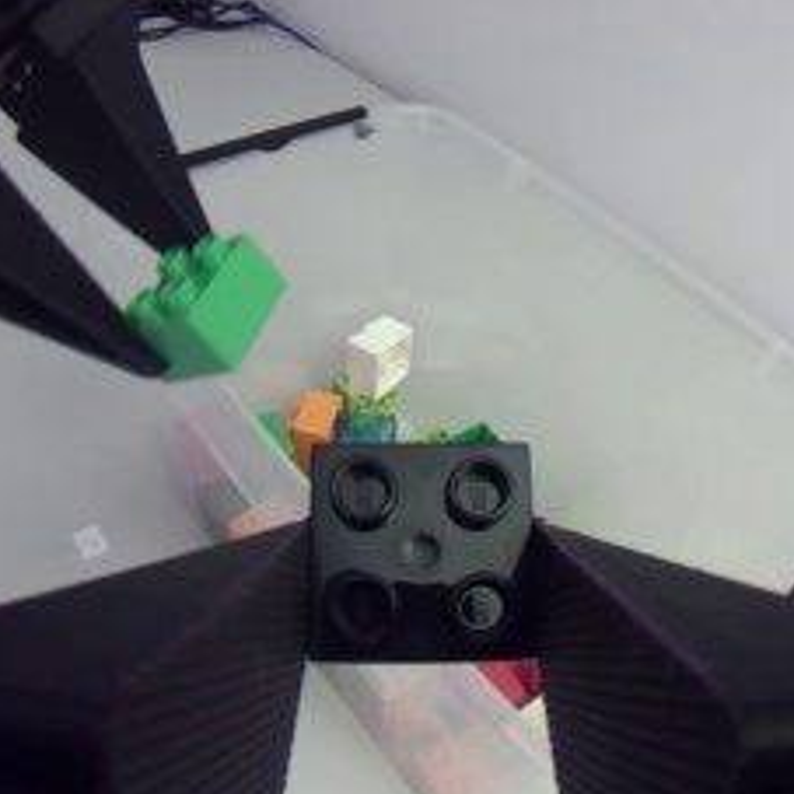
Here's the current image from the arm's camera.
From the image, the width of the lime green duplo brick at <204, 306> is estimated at 4 centimetres.
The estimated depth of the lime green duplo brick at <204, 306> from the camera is 19 centimetres.
